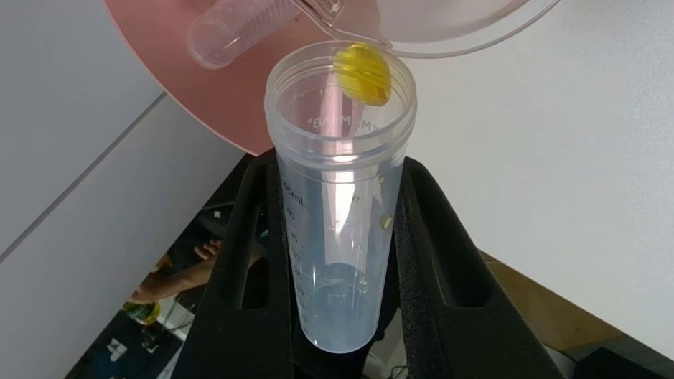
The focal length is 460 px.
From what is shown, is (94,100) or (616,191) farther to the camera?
(94,100)

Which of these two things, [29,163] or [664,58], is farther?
[29,163]

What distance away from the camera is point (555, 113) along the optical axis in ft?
0.78

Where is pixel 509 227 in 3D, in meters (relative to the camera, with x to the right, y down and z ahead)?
(0.119, 0.026, 0.332)

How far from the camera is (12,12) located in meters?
0.25

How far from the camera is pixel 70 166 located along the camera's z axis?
1.169 feet

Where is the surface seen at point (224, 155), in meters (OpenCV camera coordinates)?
(-0.181, -0.055, 0.728)

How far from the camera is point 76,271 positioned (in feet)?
1.49

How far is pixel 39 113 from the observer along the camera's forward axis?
11.90 inches

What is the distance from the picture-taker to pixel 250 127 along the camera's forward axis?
27.2 cm

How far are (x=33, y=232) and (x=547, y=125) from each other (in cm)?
37.5

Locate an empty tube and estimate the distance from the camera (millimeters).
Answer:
(239,24), 233 millimeters

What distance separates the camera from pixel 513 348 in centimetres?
7.3

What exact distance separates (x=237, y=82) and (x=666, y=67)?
0.685 feet

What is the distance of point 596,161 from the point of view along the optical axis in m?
0.25

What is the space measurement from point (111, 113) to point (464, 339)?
371mm

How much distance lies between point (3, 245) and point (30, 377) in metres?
0.24

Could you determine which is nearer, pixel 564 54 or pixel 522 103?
pixel 564 54
